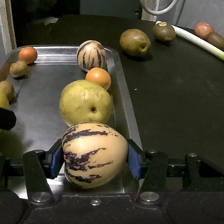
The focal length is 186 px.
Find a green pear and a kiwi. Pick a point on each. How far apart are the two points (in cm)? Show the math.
Green pear: pixel (84, 103), depth ≈ 17.1 cm
Kiwi: pixel (163, 32), depth ≈ 40.0 cm
Difference in the image plane ≈ 23.5 cm
Depth difference = 40.0 − 17.1 = 22.9 cm
Straight-line distance = √(difference in the image plane² + depth difference²) = √(23.5² + 22.9²) = 32.8 cm
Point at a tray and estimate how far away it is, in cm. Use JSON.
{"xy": [42, 107], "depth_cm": 24.0}
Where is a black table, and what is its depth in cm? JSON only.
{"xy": [192, 101], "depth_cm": 26.0}
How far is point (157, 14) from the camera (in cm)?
69.8
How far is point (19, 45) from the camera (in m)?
1.036
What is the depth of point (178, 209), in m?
0.046
